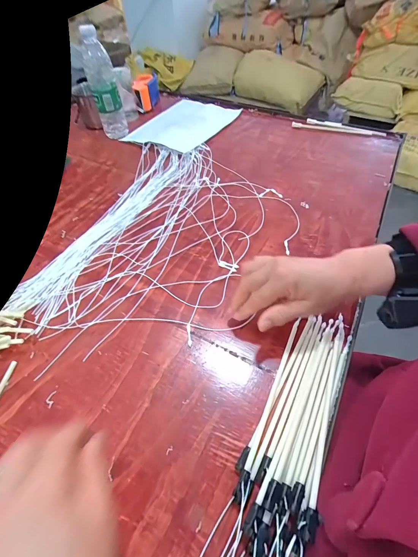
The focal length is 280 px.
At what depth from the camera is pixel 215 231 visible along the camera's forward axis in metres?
0.490

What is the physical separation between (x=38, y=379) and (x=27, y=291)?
14.3 centimetres

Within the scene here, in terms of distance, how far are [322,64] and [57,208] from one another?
7.893 ft

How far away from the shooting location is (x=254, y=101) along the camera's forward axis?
220.8cm

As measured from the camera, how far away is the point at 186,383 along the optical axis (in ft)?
1.091

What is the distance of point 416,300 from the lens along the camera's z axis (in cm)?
29.7

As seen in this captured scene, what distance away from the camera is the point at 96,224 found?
1.640 ft

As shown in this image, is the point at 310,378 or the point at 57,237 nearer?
the point at 310,378

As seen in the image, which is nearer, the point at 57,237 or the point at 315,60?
the point at 57,237

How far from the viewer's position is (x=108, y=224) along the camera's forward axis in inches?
19.85

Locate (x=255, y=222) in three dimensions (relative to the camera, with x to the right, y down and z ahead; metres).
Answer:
(0.085, -0.102, 0.503)

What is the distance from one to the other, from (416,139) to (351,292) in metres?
1.799

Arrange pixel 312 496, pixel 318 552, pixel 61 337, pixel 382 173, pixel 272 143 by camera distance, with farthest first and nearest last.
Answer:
pixel 272 143, pixel 382 173, pixel 61 337, pixel 312 496, pixel 318 552

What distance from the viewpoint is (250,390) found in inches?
12.79

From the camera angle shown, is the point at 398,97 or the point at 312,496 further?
the point at 398,97

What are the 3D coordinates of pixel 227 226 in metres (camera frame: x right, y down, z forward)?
(0.033, -0.094, 0.501)

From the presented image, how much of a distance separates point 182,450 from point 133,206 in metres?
0.421

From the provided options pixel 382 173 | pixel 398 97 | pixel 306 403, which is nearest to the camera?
pixel 306 403

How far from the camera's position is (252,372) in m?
0.338

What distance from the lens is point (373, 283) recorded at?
0.309 m

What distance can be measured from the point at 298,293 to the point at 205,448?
0.193 meters

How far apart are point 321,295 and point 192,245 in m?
0.238

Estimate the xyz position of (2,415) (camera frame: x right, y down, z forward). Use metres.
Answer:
(-0.236, 0.157, 0.316)
